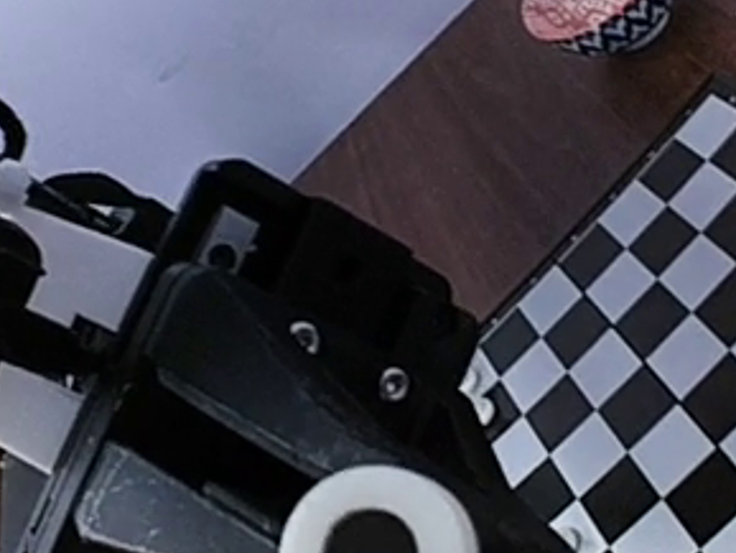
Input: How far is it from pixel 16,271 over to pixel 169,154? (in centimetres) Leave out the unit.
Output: 71.0
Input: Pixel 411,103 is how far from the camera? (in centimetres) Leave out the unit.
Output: 71.6
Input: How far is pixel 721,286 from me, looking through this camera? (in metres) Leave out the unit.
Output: 0.379
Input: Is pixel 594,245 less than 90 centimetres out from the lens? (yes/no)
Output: Yes
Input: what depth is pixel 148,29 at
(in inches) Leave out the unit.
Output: 29.3
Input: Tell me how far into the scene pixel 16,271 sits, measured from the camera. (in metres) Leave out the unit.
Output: 0.135
